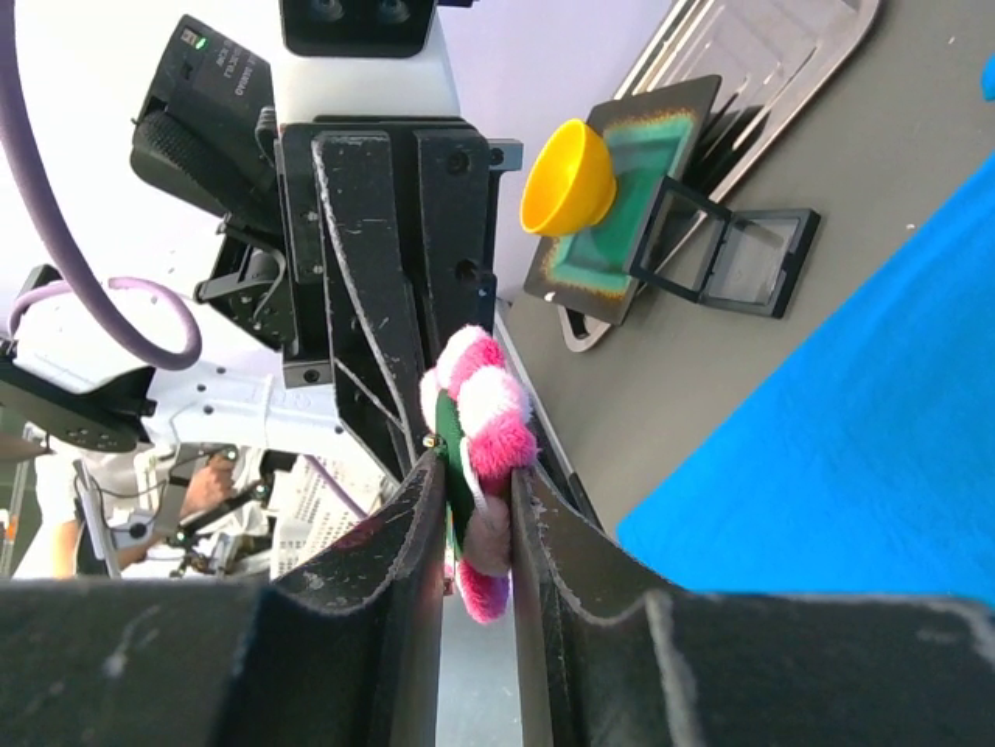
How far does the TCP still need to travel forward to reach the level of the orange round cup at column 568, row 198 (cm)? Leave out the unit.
38.4
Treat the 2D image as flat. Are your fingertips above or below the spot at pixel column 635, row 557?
above
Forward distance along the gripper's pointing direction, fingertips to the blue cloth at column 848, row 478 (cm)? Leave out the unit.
7.8
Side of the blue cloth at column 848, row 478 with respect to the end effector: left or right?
right
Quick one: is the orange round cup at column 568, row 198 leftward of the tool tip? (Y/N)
N
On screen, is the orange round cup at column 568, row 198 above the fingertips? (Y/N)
Y
